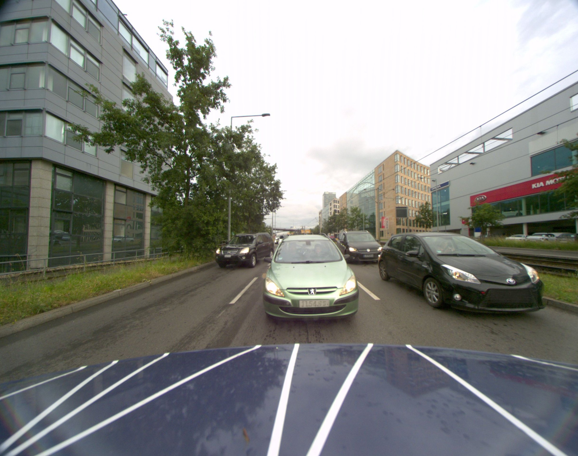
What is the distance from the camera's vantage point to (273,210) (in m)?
27.4

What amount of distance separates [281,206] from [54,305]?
24.8 m

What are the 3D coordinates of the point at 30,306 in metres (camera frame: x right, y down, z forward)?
(-5.10, 1.56, 4.48)

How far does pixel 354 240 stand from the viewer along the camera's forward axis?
42.4 ft

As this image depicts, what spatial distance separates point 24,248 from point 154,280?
16.1 m

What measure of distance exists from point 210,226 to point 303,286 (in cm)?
1004

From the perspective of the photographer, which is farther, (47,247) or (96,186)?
(96,186)

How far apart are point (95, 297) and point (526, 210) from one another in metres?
60.3

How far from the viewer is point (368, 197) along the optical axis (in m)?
28.9

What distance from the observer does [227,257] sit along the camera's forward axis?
31.9 feet

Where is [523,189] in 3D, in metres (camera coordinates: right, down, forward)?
(35.47, -5.73, 31.50)

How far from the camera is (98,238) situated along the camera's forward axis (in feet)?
66.2

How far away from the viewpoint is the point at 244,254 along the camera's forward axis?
9947 mm

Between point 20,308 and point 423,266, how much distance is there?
8159 mm

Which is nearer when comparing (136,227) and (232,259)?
(232,259)

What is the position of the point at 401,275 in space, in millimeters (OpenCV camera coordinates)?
(2802, 1180, 5219)

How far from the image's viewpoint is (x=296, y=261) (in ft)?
17.8

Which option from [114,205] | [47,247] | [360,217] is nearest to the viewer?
[47,247]

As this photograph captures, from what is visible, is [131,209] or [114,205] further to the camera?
[131,209]

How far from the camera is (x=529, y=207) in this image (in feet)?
126

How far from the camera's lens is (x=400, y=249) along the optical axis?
19.0ft

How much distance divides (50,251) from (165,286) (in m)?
15.9

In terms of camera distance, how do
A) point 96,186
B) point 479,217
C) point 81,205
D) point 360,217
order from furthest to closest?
point 360,217, point 479,217, point 96,186, point 81,205
